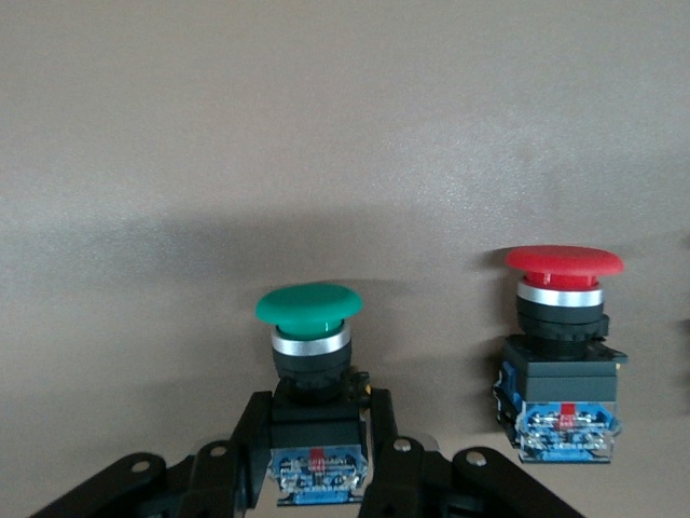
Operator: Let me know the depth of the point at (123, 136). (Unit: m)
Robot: 0.171 meters or so.
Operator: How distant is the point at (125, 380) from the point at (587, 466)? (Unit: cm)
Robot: The distance is about 20.7 centimeters.
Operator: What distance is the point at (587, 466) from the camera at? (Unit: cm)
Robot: About 18.2 centimeters.
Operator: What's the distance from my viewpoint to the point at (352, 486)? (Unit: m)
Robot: Depth: 0.152 meters.
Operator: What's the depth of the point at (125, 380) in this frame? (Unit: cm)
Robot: 18.3 centimeters, roughly.
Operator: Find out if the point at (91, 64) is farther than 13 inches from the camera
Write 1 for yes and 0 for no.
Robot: 0
